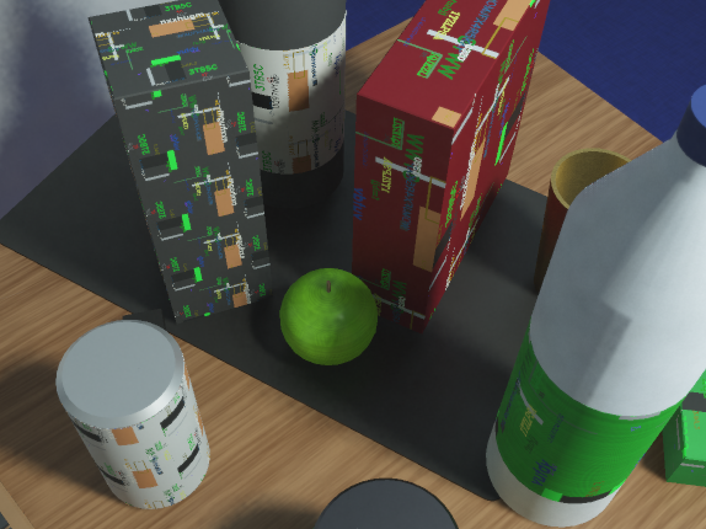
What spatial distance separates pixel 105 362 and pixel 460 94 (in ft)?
0.781

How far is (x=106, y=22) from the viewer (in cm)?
47.8

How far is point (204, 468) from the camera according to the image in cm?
53.7

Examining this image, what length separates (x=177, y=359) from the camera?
18.06 inches

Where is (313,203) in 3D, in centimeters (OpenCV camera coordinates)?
(-3.2, -4.8, 68.1)

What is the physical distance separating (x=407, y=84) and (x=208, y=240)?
0.171 meters

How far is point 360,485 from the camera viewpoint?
428 millimetres

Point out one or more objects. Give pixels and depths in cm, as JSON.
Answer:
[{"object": "can", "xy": [135, 411], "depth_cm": 43.9}, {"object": "box", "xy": [445, 123], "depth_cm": 45.0}]

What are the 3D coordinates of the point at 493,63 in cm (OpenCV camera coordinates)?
(7.9, -11.3, 48.0)

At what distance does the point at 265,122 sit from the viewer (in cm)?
60.7

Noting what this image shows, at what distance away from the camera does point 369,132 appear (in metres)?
0.480

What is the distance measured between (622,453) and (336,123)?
32.1 cm

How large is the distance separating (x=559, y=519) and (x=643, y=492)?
6.8cm

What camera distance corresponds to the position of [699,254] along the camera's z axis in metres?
0.325

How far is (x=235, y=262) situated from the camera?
58.0 centimetres
